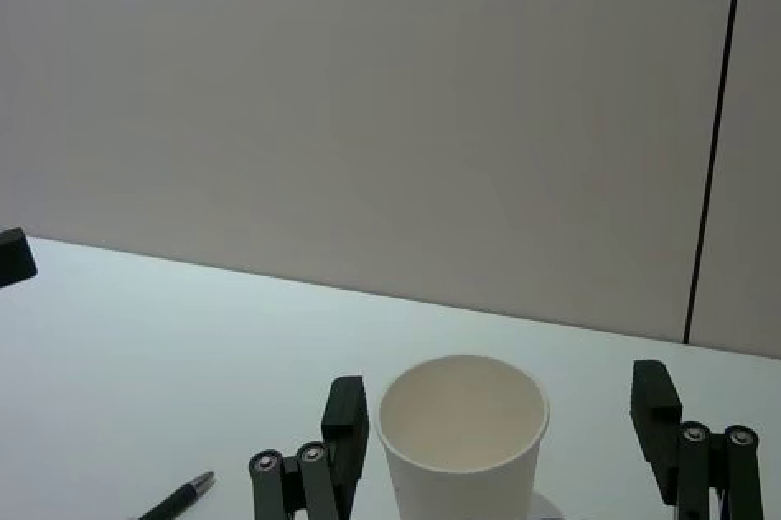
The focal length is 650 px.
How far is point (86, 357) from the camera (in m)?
0.55
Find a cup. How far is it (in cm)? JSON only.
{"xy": [460, 423], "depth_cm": 37.4}
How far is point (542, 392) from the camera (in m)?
0.33
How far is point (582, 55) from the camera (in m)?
0.49
